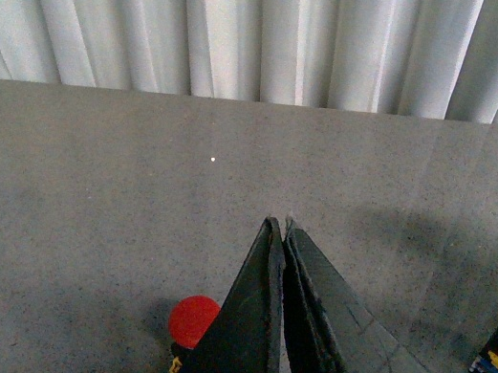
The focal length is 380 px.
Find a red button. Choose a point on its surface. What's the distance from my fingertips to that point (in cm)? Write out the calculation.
Where the fingertips would meet: pixel (277, 229), depth ≈ 10.2 cm
Red button: pixel (194, 313), depth ≈ 26.9 cm
Forward = object depth − fingertip depth = 26.9 − 10.2 = 16.7 cm
Right of the fingertips ≈ -4.4 cm
Down from the fingertips ≈ 9.5 cm
Total distance = √(forward² + right² + down²) = √(16.7² + (-4.4)² + 9.5²) = 19.7 cm
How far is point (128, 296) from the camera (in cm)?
36.5
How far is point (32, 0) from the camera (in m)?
0.716
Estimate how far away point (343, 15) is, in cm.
64.3
